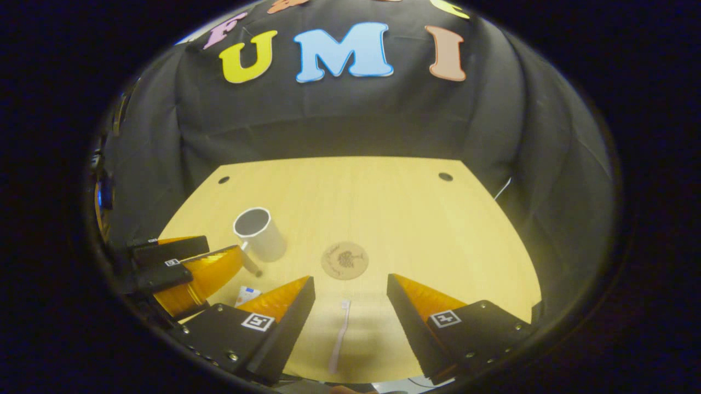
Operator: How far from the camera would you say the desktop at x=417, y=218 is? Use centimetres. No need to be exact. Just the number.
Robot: 40
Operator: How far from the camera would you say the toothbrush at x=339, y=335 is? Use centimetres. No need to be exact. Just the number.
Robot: 19
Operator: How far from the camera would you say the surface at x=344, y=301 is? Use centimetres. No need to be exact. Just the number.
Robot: 24
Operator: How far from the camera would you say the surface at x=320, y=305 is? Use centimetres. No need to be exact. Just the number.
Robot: 23
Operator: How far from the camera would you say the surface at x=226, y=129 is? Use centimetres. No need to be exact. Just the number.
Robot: 61
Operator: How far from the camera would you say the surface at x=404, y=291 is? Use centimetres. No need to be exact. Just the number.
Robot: 11
